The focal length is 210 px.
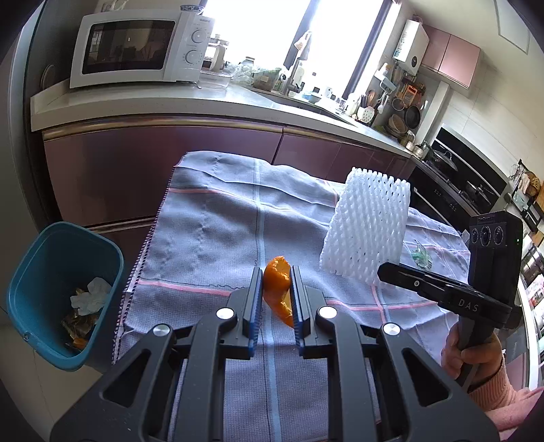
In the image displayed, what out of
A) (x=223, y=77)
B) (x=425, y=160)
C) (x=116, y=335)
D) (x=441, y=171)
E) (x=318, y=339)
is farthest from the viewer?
(x=425, y=160)

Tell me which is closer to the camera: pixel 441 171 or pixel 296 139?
pixel 296 139

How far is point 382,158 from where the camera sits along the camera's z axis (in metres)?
1.170

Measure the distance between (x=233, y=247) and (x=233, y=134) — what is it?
42.1 centimetres

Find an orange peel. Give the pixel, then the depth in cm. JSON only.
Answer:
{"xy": [278, 289], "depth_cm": 12.2}

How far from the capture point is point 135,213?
53.9cm

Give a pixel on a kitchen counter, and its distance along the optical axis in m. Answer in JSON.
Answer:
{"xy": [238, 101], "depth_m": 0.510}

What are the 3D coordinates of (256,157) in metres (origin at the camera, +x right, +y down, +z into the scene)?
(-0.050, -0.206, 0.658)

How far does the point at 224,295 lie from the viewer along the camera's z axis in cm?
18.4

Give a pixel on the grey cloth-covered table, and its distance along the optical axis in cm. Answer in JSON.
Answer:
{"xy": [211, 238], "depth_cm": 23.8}

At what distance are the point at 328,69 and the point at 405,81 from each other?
985 millimetres

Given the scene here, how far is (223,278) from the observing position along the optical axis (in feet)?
0.648

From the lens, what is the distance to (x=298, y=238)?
28.4cm

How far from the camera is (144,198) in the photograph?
528 millimetres

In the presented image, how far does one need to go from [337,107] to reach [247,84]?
2.742 feet

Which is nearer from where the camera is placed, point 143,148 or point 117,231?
point 143,148

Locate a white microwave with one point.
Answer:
(136, 46)

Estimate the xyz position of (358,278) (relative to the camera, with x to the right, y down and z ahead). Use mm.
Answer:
(83, 55, 186)

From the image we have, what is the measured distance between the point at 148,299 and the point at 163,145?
432 millimetres

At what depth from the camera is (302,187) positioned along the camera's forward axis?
38.8 centimetres

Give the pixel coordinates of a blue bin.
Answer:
[51,292]

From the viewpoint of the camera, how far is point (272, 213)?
0.284m
